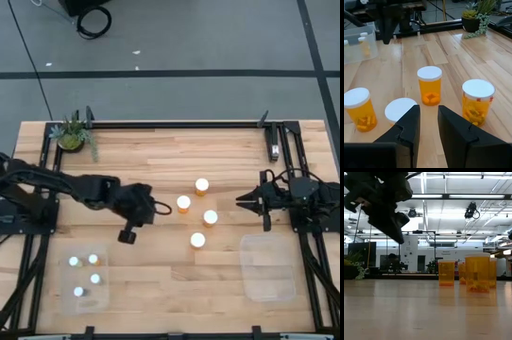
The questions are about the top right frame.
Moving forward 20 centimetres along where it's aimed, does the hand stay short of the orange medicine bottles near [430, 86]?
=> no
